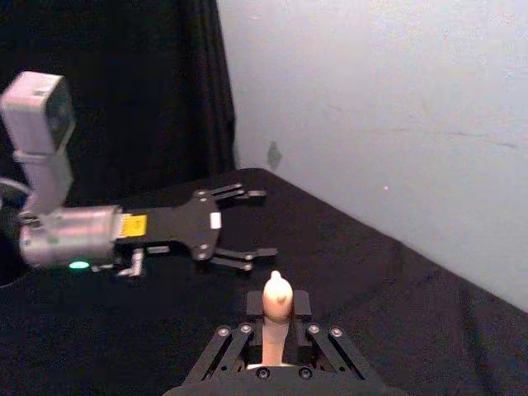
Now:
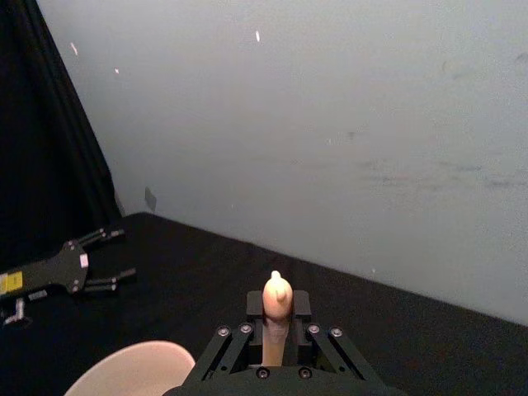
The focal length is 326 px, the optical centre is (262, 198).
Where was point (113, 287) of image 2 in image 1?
[248, 266]
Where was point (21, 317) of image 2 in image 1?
[136, 273]
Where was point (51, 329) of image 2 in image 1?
[159, 279]
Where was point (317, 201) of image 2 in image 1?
out of view
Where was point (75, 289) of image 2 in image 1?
[202, 256]
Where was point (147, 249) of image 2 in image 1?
[265, 213]
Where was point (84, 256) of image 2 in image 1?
[217, 215]
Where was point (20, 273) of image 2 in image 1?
[144, 217]
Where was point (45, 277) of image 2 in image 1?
[171, 230]
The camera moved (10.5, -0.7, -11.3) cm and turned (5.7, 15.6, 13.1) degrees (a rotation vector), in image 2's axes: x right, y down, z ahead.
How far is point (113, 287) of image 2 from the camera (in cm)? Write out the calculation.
Same point in image 1: (248, 266)
Lens distortion: small
Corrected for the turn = (248, 266) rotated by (-5.7, -15.6, -13.1) degrees = (176, 317)
Disparity in x = 176 − 113 = 63 px
Pixels from centre = 176 − 262 = -86 px
Depth = (focal length × move right − pixels from centre × move ahead) / disparity = (326 × 10.5 − (-86) × (-11.3)) / 63 = (3423 − 971.8) / 63 = 2451.2 / 63 = 38.9 cm
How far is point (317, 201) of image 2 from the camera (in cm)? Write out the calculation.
Same point in image 1: out of view, so can't triangulate
Depth ≈ 49.6 cm
